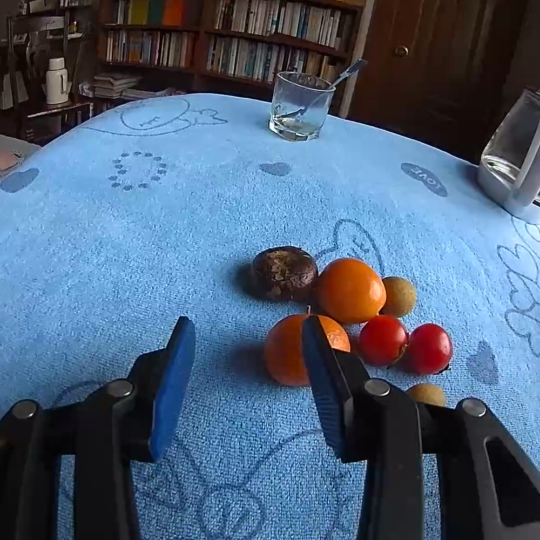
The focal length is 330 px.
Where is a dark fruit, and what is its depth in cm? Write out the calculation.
Pixel: (283, 271)
Endpoints: (250, 273), (317, 273)
Span in the image = 317 - 250 = 67 px
True span ≈ 3.7 cm
Depth = focal length · true span / span in the image = 330 · 3.7 / 67 = 18.2 cm
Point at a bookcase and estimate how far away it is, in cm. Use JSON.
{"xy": [190, 38], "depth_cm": 165.9}
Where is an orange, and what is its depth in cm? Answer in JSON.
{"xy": [352, 294], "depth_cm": 17.3}
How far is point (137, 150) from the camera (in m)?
0.295
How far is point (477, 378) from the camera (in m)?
0.160
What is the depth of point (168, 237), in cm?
21.4
